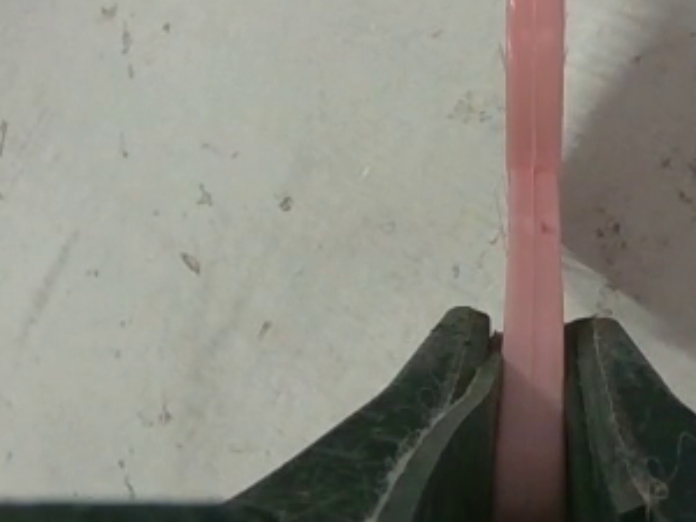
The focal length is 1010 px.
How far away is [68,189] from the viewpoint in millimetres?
417

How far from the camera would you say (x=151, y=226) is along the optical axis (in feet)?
1.28

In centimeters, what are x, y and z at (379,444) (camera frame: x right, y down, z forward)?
(0.3, 1.7, 9.4)

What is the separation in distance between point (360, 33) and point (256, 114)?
49 mm

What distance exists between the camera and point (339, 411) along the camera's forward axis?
331 mm

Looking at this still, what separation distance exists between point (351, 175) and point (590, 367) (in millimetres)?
231

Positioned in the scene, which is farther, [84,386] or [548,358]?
[84,386]

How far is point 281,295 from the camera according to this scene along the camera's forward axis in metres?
0.35

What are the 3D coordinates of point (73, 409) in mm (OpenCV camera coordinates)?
(-98, 54, 400)

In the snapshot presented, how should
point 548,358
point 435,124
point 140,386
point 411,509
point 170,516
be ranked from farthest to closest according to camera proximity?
point 140,386, point 435,124, point 548,358, point 411,509, point 170,516

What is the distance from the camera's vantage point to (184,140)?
0.39m

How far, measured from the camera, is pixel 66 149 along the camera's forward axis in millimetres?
421

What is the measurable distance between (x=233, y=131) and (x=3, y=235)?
120mm

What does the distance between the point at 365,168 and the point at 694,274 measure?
4.65 inches

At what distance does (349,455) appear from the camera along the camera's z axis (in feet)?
0.30

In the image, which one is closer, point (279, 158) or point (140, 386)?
point (279, 158)

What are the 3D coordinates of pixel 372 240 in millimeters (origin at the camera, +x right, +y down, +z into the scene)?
(9, -7, 332)

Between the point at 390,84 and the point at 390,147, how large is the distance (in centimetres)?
2.1

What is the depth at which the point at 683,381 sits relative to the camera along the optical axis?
0.874 ft

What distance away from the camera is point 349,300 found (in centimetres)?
33.4

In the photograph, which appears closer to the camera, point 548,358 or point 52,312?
point 548,358

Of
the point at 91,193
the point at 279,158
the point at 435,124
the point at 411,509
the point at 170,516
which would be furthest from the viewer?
the point at 91,193

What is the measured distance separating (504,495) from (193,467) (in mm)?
255
